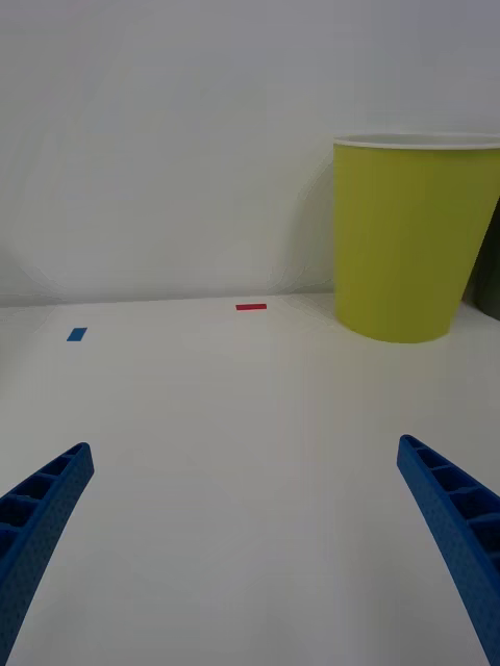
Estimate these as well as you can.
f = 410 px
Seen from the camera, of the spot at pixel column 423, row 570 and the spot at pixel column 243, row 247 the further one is the spot at pixel column 243, row 247.
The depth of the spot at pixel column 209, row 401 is 41.7 cm.
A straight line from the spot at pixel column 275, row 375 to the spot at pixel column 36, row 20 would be 50.0 cm long.
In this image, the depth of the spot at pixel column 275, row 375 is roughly 45.7 cm.
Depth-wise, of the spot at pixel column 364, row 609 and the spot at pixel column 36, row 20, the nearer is the spot at pixel column 364, row 609.
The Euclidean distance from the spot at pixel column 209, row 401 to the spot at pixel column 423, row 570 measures 23.5 cm.
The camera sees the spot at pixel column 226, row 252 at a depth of 62.5 cm.
